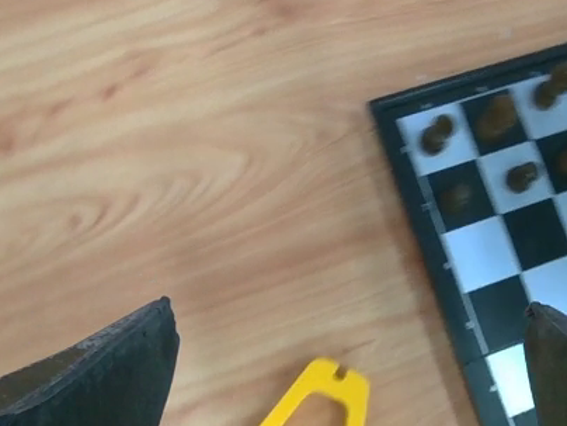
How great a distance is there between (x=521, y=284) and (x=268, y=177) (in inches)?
6.26

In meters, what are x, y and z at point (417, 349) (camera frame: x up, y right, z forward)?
(-0.079, 0.078, 0.345)

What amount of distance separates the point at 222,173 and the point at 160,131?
0.044m

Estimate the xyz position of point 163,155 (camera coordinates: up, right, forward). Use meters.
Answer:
(0.033, -0.068, 0.367)

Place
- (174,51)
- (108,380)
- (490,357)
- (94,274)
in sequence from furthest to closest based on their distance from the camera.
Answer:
(174,51)
(94,274)
(490,357)
(108,380)

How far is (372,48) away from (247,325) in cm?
18.5

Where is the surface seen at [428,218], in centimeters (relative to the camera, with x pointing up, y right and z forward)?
(-0.3, 8.3, 33.8)

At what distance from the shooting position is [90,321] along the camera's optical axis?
349mm

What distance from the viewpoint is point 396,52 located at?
0.379 m

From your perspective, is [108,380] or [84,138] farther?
[84,138]

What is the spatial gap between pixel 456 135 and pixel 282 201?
0.357 feet

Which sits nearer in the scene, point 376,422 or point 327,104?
point 376,422

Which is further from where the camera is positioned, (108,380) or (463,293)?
(463,293)

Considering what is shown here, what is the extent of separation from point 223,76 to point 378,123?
0.098m

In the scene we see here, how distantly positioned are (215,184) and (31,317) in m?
0.124

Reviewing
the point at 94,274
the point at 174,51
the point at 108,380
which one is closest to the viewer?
the point at 108,380

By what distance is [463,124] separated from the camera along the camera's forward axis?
0.348 m

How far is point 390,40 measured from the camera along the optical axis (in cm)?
38.0

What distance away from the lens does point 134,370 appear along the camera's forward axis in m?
0.122

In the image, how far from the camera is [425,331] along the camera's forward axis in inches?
13.65

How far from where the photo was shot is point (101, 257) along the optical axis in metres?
0.356

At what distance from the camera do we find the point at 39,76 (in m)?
0.375

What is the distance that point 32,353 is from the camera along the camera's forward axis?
346 mm
